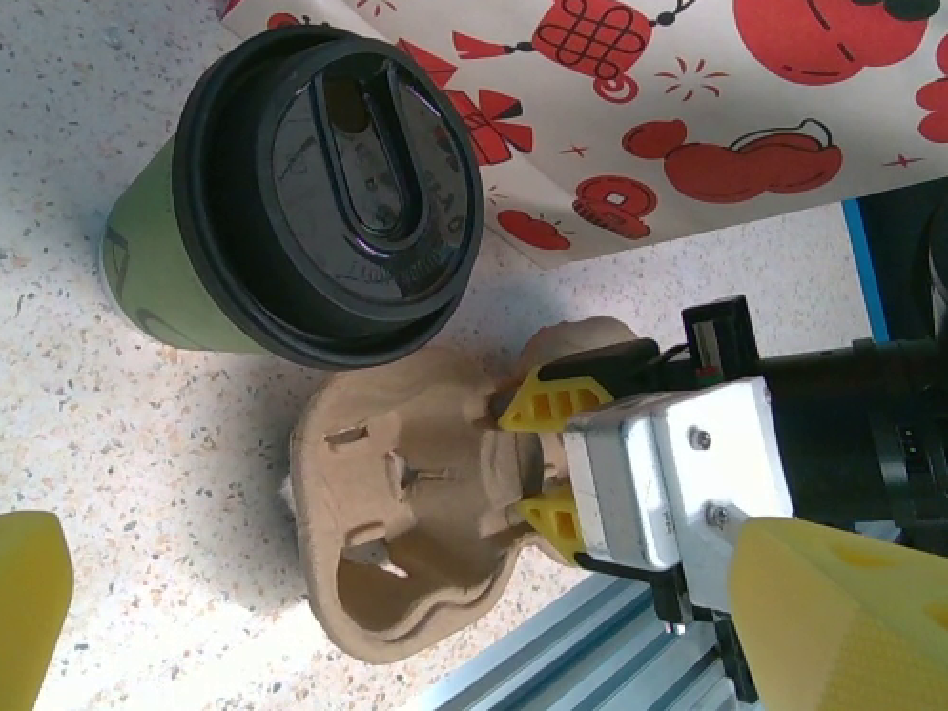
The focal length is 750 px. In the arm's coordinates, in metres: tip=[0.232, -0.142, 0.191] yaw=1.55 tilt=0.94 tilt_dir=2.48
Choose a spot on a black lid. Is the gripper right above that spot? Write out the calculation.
Black lid: pixel (330, 195)
Spot straight below the gripper: (33, 490)
Offset right in the picture: about 0.029 m
Offset up in the picture: about 0.070 m
Picture right, in the arm's axes = (cos(yaw), sin(yaw)) = (cos(1.55), sin(1.55)) = (0.021, 1.000)
Picture up, in the arm's axes = (-sin(yaw), cos(yaw)) = (-1.000, 0.021)
Move = offset right * picture right + offset up * picture up = 0.029 * (0.021, 1.000) + 0.070 * (-1.000, 0.021) = (-0.069, 0.030) m
Target = tip + move = (0.232, -0.142) + (-0.069, 0.030) = (0.163, -0.112) m
Length of the move = sqrt((-0.069)^2 + 0.030^2) = 0.075 m
Lined up (within 0.02 m)? 0.075 >= 0.02, so no
